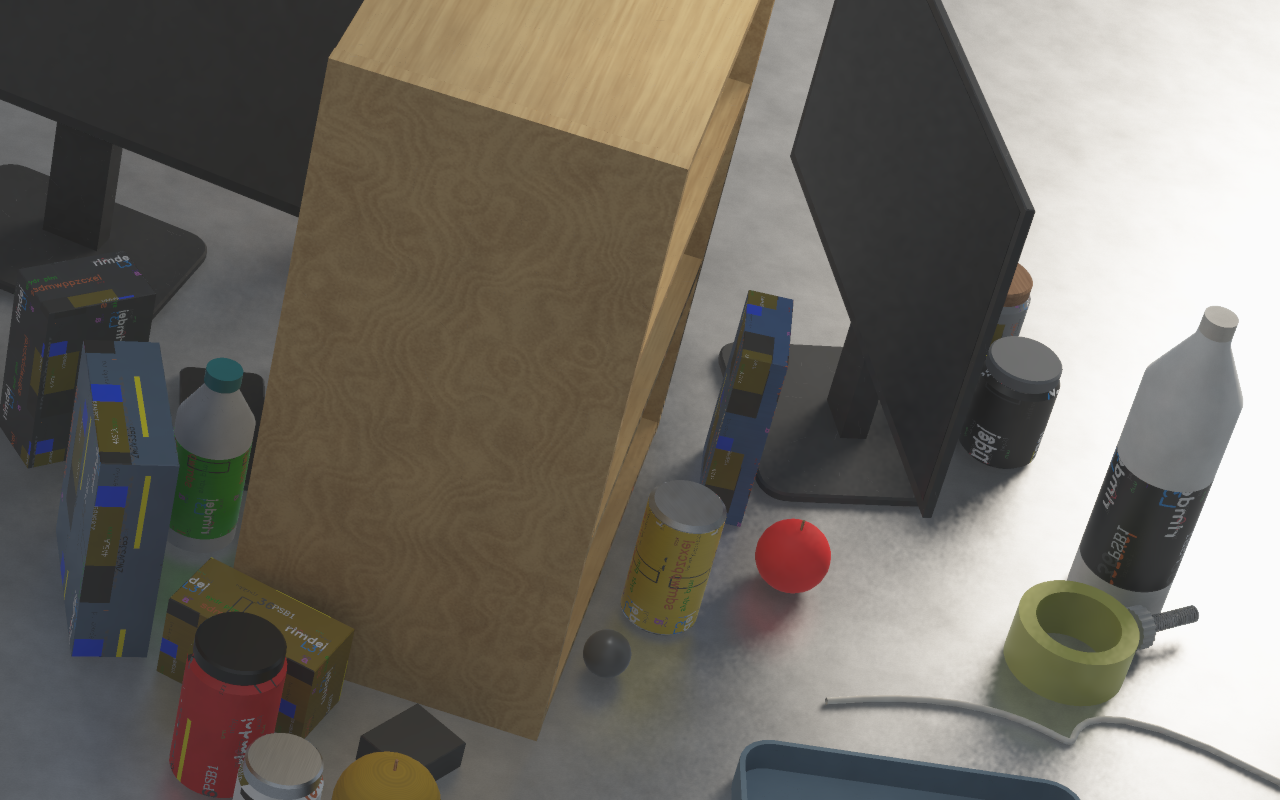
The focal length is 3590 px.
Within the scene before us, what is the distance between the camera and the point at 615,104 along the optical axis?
8.471ft

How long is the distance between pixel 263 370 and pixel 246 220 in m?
0.223

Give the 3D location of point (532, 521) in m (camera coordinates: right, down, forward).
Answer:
(-0.082, 0.093, 2.747)

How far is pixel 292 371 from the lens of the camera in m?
2.717

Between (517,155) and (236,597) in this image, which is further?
(236,597)

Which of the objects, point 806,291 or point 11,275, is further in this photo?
point 806,291

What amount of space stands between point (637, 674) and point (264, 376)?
460 mm

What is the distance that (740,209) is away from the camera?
3529mm

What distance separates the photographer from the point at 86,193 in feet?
10.531

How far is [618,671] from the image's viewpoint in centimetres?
293.4

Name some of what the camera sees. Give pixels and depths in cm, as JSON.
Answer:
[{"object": "bottle", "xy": [1163, 467], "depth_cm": 304.0}]

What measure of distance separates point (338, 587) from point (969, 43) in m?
1.311

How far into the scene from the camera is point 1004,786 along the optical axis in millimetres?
2919

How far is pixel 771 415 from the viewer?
3065mm

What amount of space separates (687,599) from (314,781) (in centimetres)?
47.1

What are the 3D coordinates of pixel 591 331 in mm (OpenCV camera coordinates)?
(-36, -50, 2634)

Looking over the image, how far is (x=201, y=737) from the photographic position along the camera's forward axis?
106.68 inches

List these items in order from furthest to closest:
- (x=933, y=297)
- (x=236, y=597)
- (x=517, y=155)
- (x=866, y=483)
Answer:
(x=866, y=483) → (x=933, y=297) → (x=236, y=597) → (x=517, y=155)
